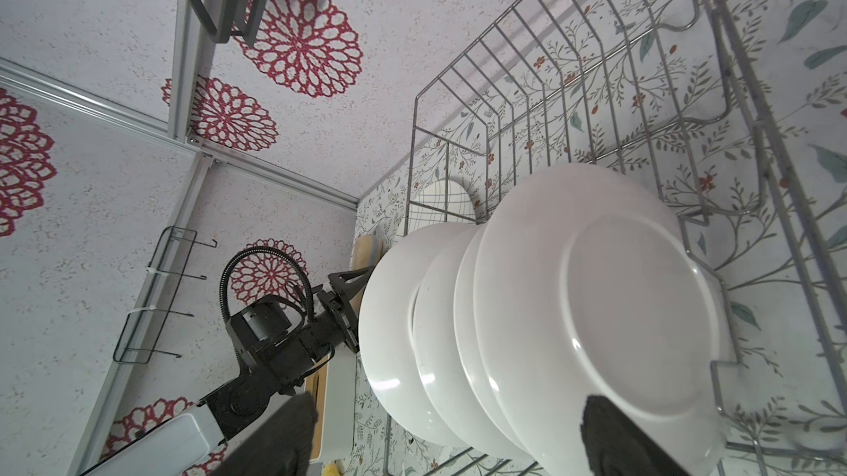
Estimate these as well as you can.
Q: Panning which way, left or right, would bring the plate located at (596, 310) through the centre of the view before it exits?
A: Right
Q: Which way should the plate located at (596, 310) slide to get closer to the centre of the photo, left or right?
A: Left
